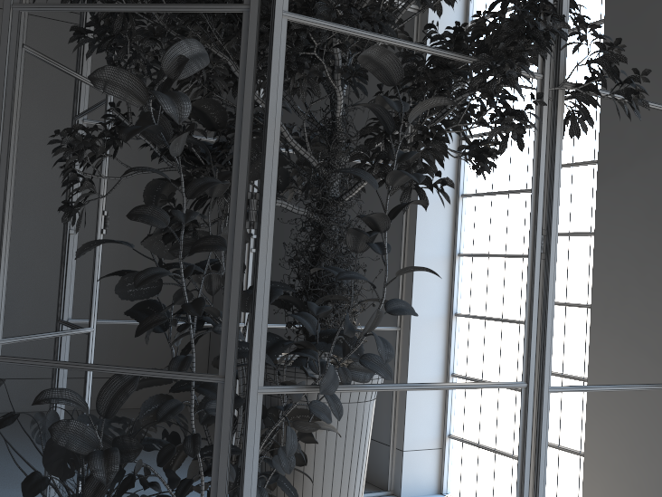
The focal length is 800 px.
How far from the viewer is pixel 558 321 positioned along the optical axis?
4.87 meters

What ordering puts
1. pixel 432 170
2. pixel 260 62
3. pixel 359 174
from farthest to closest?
pixel 432 170, pixel 260 62, pixel 359 174

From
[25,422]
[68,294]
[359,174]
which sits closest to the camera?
[359,174]

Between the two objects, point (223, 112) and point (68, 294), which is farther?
point (68, 294)

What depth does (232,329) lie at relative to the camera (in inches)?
91.5

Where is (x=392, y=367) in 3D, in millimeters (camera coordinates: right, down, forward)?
(435, 838, 5660)

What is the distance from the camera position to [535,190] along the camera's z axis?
292cm

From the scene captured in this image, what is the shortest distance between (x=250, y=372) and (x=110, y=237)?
6.00 m

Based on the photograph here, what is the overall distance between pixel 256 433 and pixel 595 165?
3112mm

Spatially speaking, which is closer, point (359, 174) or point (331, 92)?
point (359, 174)

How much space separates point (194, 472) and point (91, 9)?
1732mm

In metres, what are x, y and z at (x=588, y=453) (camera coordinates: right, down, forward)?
(1.24, 0.98, 3.90)

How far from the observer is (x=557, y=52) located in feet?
9.77

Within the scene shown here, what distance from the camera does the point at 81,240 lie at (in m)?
7.83

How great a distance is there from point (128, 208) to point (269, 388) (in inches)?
238

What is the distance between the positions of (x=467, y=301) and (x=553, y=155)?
2.73m

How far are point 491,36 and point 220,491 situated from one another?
74.0 inches

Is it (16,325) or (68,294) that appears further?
(16,325)

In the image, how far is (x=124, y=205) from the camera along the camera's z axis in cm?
804

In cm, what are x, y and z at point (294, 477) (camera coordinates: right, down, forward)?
(-15, 95, 334)

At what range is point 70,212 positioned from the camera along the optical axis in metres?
3.10

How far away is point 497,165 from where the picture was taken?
5415mm

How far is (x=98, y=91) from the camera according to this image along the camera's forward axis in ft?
25.9
